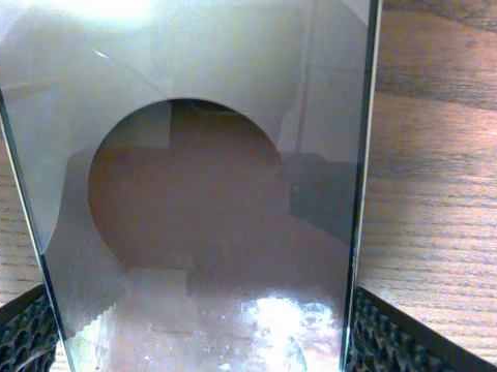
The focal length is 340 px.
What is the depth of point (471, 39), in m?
0.073
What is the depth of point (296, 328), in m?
0.091
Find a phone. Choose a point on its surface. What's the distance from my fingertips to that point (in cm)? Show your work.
Where the fingertips would meet: pixel (198, 305), depth ≈ 9.5 cm
Phone: pixel (184, 106), depth ≈ 7.6 cm
Forward = object depth − fingertip depth = 7.6 − 9.5 = -1.9 cm
Right of the fingertips ≈ -0.3 cm
Down from the fingertips ≈ -5.2 cm
Distance = √(forward² + right² + down²) = √((-1.9)² + (-0.3)² + (-5.2)²) = 5.5 cm
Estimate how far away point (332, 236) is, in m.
0.085
